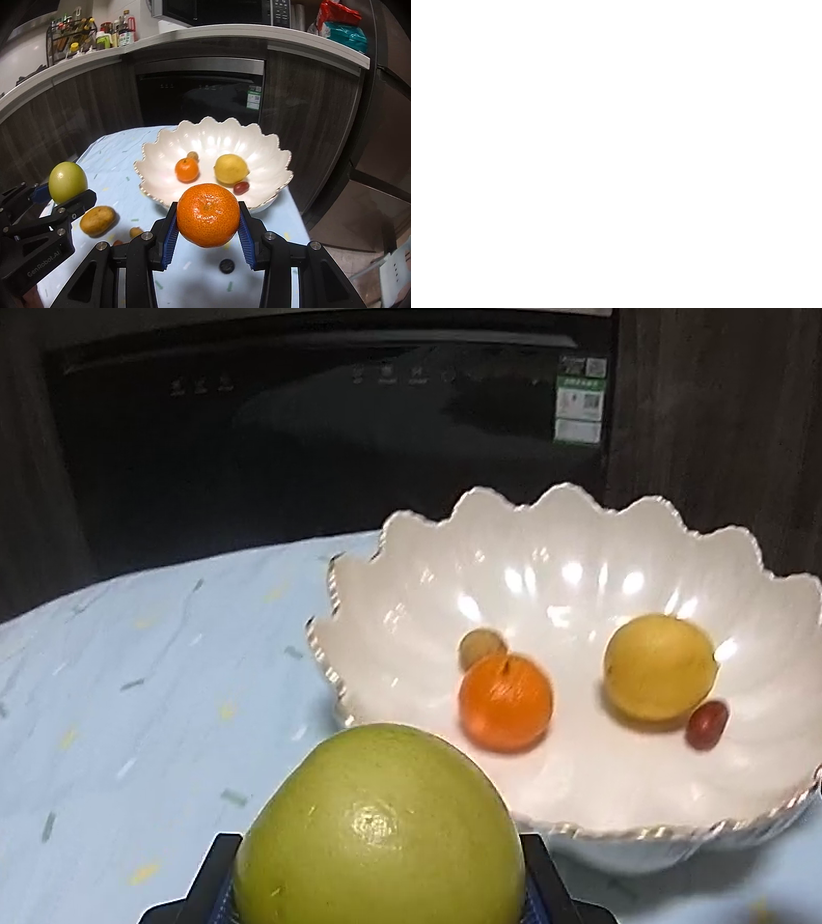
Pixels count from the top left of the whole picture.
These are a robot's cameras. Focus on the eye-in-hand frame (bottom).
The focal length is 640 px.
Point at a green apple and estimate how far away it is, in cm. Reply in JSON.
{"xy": [380, 869], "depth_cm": 8.4}
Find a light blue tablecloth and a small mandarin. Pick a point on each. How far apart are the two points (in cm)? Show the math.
Light blue tablecloth: pixel (53, 770), depth ≈ 31.6 cm
Small mandarin: pixel (506, 703), depth ≈ 29.2 cm
Offset in the image plane ≈ 24.0 cm
Depth offset = 31.6 - 29.2 = 2.4 cm
Total distance = sqrt(offset in the image plane^2 + depth offset^2) = sqrt(24.0^2 + 2.4^2) = 24.1 cm
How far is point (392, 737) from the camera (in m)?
0.099
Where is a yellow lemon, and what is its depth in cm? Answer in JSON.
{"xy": [660, 670], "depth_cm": 28.4}
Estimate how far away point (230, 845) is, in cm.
10.9
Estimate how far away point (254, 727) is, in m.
0.341
